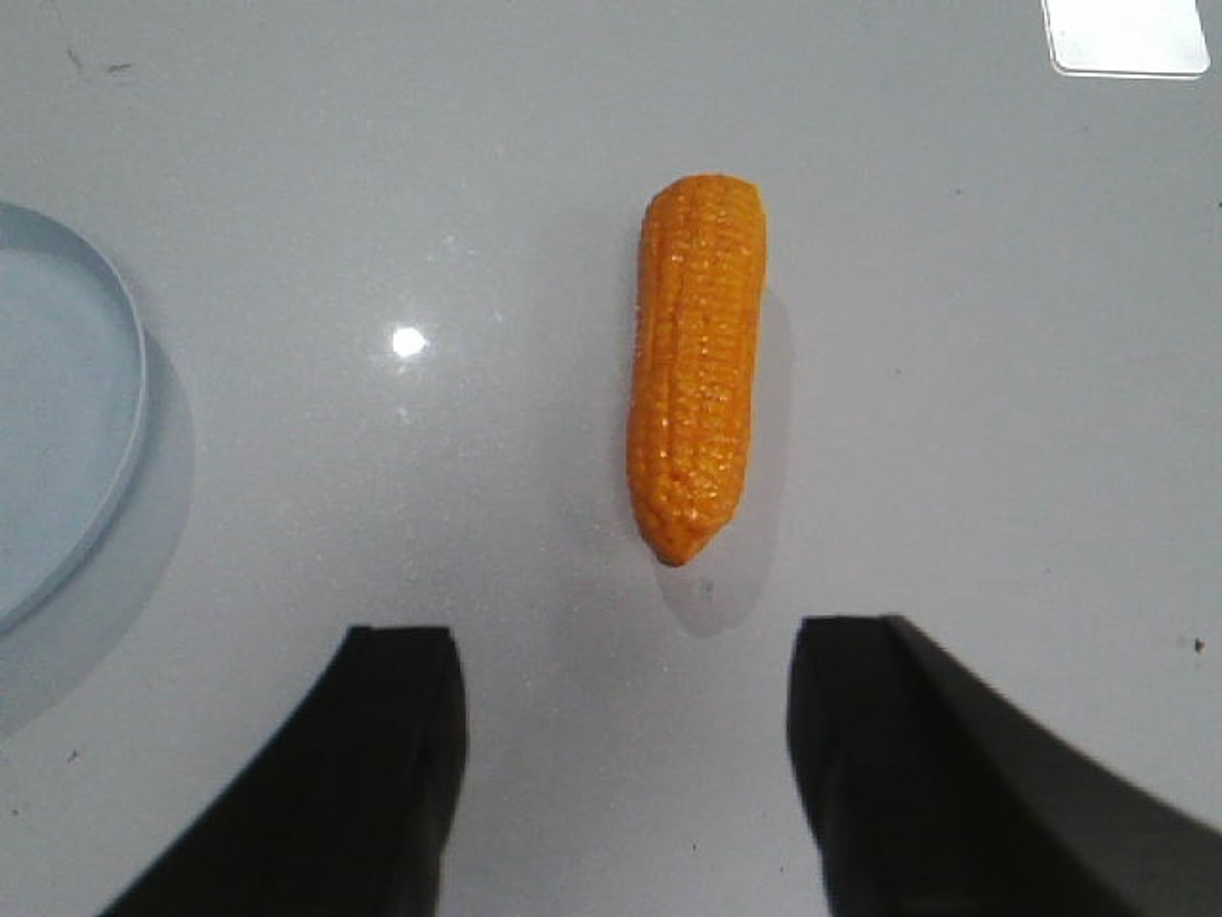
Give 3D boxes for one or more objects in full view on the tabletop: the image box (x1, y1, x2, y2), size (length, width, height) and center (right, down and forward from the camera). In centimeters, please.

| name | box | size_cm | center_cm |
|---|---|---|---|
| orange toy corn | [626, 176, 766, 565] | [12.6, 4.0, 4.5] | [2.6, -2.8, 31.1] |

